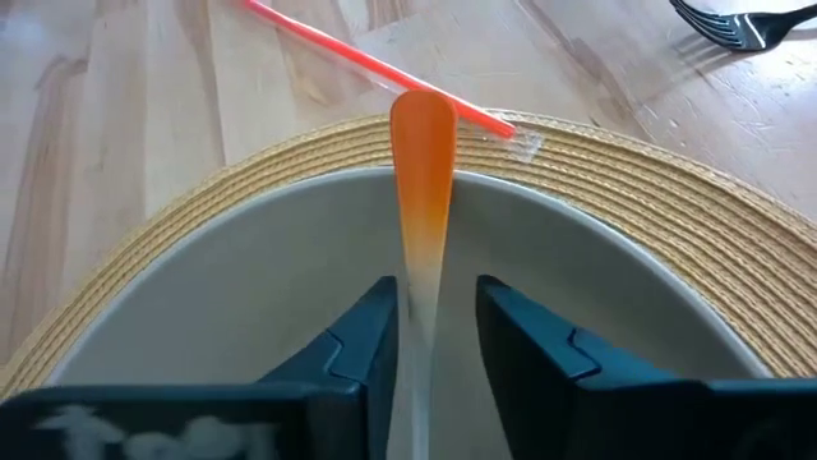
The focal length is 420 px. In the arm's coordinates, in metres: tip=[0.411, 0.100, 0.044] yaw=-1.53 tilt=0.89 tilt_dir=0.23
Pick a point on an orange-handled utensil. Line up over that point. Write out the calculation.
Orange-handled utensil: at (424, 113)
Spot straight below the gripper: (446, 298)
Gap right in the image ≈ 0.001 m
Gap up in the image ≈ 0.039 m
Image right, in the arm's axes = (cos(yaw), sin(yaw)) = (cos(-1.53), sin(-1.53)) = (0.041, -0.999)
Image up, in the arm's axes = (-sin(yaw), cos(yaw)) = (0.999, 0.041)
Move = gap right · image right + gap up · image up = 0.001 · (0.041, -0.999) + 0.039 · (0.999, 0.041) = (0.039, 0.001) m
Goal = tip + move = (0.411, 0.100) + (0.039, 0.001) = (0.450, 0.101) m
Distance to move = √(0.039² + 0.001²) = 0.039 m
Lined up before the move (within 0.02 m)? 0.039 ≥ 0.02, so no
